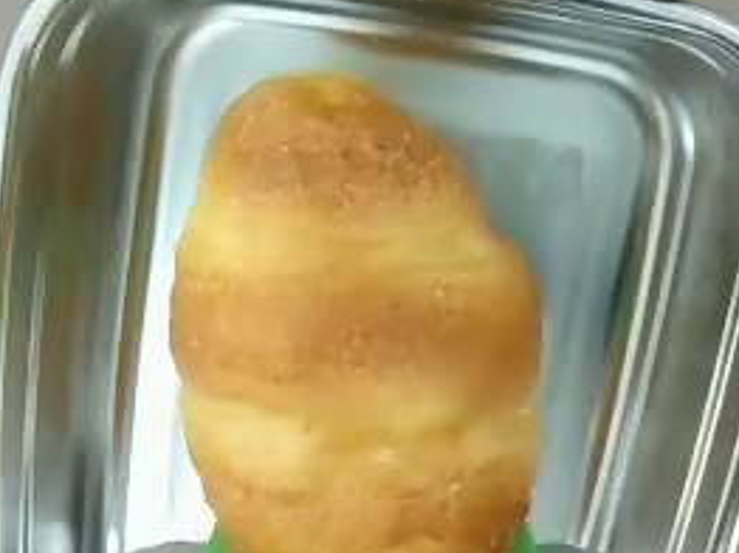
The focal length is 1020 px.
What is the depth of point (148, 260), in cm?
20.4
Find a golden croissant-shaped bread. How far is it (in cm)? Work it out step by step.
Pixel: (356, 317)
Edges: (187, 426), (537, 426)
Span in pixels = 537 - 187 = 350 px
Real span ≈ 3.8 cm
Distance = focal length × real span / span in pixels = 1020 × 3.8 / 350 = 11.1 cm
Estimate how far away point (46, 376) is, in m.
0.178
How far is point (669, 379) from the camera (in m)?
0.191
